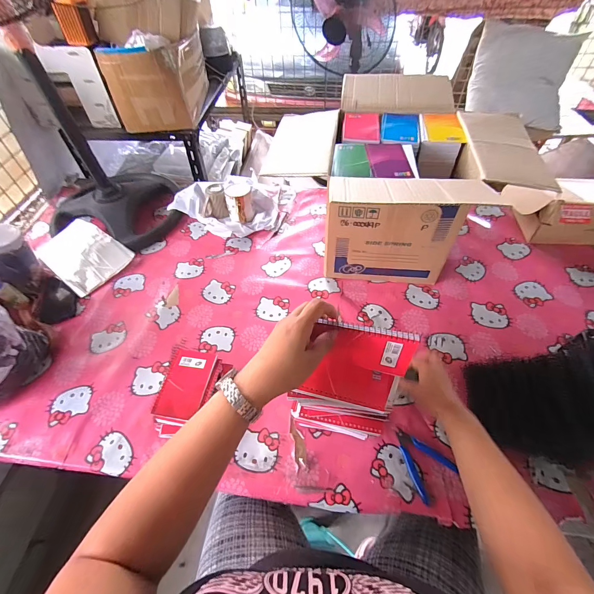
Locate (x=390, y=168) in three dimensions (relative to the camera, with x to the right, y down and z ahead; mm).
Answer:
(183, -252, 602)

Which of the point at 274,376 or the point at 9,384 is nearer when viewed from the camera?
the point at 274,376

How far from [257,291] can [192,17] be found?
84.7 centimetres

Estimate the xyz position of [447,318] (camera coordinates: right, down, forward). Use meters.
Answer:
(0.354, 0.049, 0.722)

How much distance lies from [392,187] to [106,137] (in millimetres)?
1053

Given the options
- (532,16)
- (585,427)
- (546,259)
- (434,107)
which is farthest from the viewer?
(532,16)

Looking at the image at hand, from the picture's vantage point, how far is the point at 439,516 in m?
0.488

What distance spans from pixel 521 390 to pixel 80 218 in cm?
121.0

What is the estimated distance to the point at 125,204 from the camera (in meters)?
0.929

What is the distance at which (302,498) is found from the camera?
514 millimetres

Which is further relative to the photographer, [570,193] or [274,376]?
[570,193]

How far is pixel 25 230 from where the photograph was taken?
0.946 metres

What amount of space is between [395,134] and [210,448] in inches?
28.00

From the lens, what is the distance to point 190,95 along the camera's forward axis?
0.974m

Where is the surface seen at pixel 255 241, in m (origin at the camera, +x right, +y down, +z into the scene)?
(-0.121, -0.164, 0.903)

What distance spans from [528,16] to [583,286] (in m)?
1.269

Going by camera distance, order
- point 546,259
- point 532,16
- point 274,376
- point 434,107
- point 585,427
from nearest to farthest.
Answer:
point 274,376
point 585,427
point 434,107
point 546,259
point 532,16

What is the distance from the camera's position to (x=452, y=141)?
657 mm

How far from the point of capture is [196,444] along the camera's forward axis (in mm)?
304

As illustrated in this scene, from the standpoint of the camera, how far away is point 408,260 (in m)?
0.727

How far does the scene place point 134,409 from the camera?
0.610 m

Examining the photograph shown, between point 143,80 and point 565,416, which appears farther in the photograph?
point 143,80

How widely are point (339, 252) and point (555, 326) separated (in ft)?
1.678
